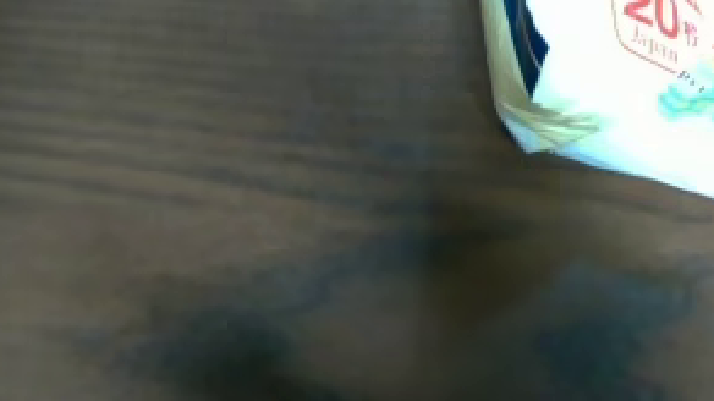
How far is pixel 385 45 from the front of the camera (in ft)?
0.732

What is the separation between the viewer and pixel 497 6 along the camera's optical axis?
7.19 inches

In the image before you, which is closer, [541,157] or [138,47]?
[541,157]

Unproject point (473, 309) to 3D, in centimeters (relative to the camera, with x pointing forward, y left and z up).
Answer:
(19.1, -2.8, -2.6)

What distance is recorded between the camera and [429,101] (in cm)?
21.5

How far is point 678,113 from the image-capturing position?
0.550 ft

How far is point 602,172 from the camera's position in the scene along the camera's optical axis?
0.204 metres

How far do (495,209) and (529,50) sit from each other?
0.152ft

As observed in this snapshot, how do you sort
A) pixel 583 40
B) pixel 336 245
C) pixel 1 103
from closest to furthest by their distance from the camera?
1. pixel 583 40
2. pixel 336 245
3. pixel 1 103

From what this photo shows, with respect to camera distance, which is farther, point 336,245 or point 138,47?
point 138,47

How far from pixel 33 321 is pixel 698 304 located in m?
0.162

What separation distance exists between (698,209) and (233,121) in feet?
0.404

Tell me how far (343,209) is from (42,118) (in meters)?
0.087

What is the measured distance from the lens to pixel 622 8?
0.172m

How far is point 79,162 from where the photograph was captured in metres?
0.213

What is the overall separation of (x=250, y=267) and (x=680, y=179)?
107 millimetres

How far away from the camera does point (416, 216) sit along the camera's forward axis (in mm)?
201

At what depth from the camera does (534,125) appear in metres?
0.179

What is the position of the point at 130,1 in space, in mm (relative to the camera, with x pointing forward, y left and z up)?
(234, 65, 58)

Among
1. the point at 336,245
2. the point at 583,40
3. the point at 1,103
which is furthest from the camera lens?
the point at 1,103

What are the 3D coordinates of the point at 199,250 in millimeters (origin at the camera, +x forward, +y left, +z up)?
(201, 39, -13)

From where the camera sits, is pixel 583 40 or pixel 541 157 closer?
pixel 583 40

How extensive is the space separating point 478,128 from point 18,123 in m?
0.124
